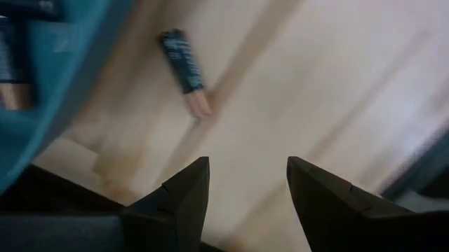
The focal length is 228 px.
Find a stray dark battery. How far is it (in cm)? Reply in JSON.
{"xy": [184, 66], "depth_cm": 13.2}
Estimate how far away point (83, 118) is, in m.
0.151
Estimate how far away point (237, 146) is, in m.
0.159
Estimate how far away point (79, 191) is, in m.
0.169
